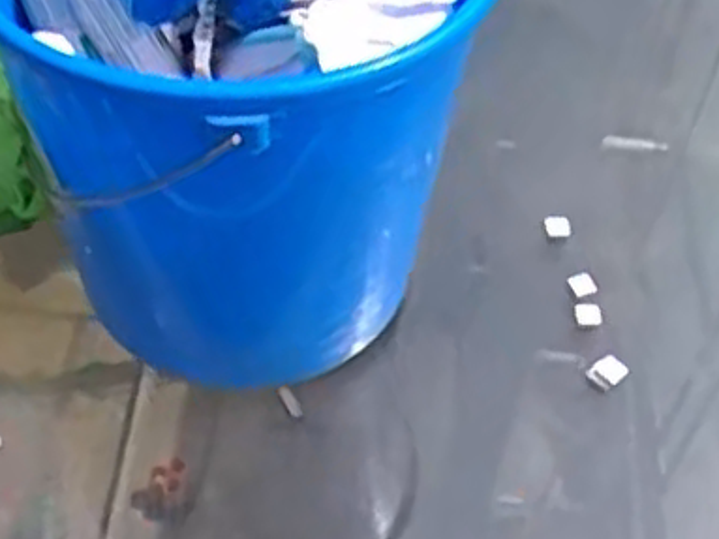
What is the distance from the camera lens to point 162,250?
890mm

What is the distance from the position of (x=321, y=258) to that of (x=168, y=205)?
123 millimetres

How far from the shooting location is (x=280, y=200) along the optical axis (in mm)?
864

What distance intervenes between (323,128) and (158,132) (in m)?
0.16

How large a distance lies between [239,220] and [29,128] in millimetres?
172

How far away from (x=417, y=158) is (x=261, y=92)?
24.0cm

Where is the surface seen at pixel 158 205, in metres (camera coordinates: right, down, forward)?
(-0.150, -0.048, 0.868)

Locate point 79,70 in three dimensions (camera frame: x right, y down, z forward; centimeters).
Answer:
(-16.1, -11.5, 66.5)

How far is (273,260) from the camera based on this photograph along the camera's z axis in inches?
35.15

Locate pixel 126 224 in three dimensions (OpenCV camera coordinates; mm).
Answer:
(-176, -34, 879)

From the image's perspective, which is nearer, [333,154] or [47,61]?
[47,61]

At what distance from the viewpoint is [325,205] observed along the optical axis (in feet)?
2.84

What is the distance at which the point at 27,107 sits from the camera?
745 mm

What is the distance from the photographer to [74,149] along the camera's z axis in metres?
0.77

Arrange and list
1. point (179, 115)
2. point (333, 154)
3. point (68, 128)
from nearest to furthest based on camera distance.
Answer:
point (179, 115), point (68, 128), point (333, 154)

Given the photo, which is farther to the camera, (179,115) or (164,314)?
(164,314)

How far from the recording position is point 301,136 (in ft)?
2.72

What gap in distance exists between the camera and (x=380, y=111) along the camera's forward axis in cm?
80.9

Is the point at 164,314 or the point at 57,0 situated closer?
the point at 57,0

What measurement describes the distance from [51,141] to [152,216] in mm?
120

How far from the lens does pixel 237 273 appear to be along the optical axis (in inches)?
35.32

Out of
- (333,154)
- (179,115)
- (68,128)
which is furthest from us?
(333,154)

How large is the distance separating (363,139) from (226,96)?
199mm
